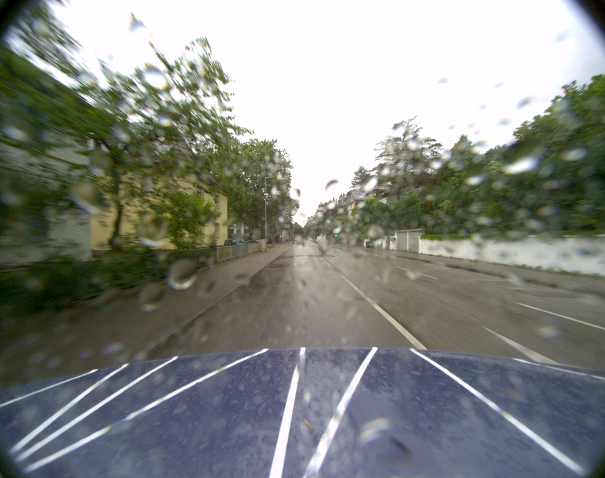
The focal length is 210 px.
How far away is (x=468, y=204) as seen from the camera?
14443mm

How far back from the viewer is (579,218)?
8.19 meters

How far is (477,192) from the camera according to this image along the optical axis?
13586 millimetres

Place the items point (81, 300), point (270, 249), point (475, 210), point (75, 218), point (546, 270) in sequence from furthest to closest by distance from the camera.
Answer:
point (270, 249) > point (475, 210) > point (546, 270) > point (75, 218) > point (81, 300)

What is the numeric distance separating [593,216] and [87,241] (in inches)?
769

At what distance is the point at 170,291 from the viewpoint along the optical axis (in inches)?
261

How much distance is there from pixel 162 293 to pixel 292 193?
2997 centimetres

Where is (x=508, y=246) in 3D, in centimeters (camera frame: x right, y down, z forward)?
(1079, 24, 1119)

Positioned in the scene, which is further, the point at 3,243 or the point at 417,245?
the point at 417,245

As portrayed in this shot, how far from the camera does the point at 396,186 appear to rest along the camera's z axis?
1436 inches

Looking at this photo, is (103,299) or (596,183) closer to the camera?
(103,299)

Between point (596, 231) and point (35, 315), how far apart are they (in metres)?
17.0

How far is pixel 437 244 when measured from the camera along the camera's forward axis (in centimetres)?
1737

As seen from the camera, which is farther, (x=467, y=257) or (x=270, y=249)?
(x=270, y=249)

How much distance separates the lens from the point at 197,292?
6.58 m

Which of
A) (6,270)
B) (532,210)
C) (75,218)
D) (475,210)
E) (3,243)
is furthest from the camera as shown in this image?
(475,210)

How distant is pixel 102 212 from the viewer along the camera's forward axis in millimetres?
5133

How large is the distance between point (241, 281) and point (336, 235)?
5567 centimetres

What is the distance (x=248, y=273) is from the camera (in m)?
10.2

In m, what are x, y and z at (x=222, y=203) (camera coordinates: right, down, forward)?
(-8.94, -4.18, 23.45)

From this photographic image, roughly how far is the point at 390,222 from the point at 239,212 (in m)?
22.4

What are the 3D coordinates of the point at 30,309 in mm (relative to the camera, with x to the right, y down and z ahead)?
(-5648, 1409, 4386)

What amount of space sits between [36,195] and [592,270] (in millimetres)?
16664
